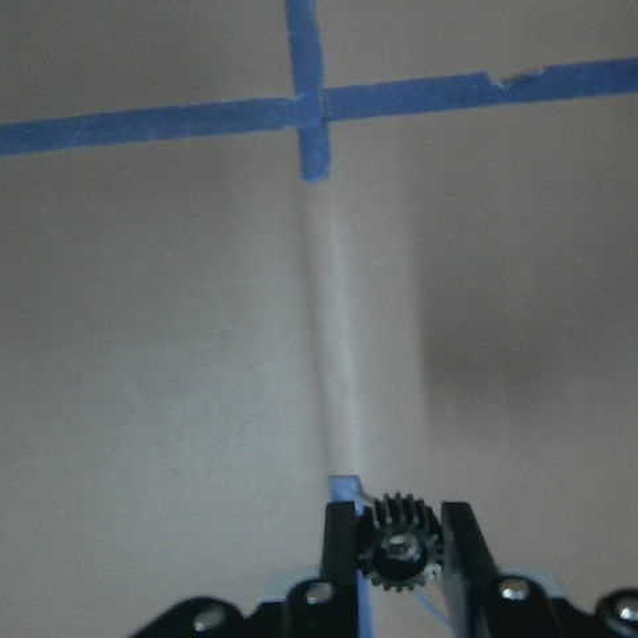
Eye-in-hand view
**How wide does the hand have to open to take the bearing gear, in meters? Number only.**
0.019

**What's the distance from my viewpoint to the bearing gear, in meters? Number only.**
0.143

